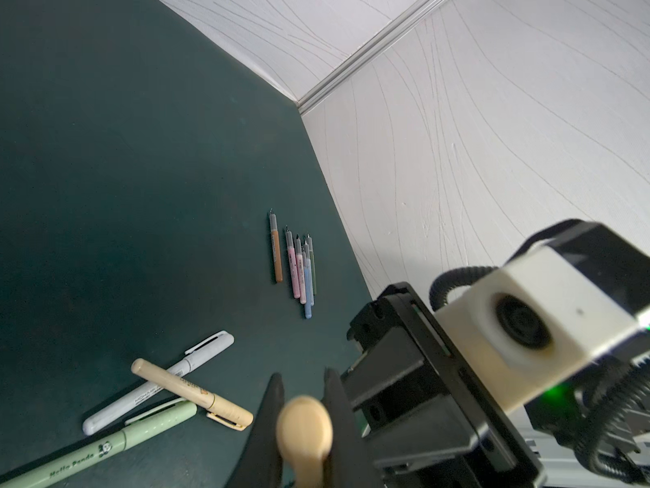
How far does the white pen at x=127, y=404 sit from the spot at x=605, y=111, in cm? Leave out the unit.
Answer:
84.8
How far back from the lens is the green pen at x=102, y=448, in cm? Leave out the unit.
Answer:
17.0
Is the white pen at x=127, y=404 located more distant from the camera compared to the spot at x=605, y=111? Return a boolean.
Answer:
False
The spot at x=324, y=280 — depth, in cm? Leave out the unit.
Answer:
53.9
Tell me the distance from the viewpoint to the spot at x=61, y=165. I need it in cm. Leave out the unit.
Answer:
21.2
